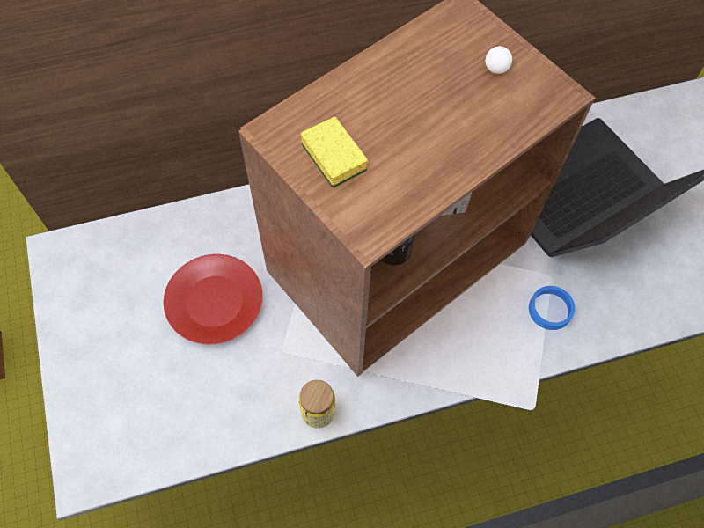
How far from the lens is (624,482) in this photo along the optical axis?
977mm

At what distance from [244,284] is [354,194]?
54.4 centimetres

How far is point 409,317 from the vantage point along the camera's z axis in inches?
60.95

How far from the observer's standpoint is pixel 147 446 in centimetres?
143.2

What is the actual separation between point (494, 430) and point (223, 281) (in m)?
1.186

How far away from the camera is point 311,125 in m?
1.167

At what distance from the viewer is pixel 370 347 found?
4.978 ft

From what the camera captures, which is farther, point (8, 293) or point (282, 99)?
point (8, 293)

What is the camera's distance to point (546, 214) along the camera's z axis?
1.663 metres

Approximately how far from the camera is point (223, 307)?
1.560 metres

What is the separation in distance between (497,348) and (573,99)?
0.554 meters

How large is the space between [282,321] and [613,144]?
2.903ft

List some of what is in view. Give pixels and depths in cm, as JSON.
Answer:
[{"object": "jar", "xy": [317, 403], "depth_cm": 136.5}, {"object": "ball", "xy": [498, 60], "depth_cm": 118.4}]

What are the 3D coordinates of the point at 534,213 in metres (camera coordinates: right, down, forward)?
(0.375, -0.104, 1.523)

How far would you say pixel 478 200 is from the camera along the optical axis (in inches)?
54.88

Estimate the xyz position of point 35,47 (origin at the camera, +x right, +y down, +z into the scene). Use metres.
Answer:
(-0.586, -0.400, 1.374)

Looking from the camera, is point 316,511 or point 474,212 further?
point 316,511

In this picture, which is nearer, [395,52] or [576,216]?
[395,52]
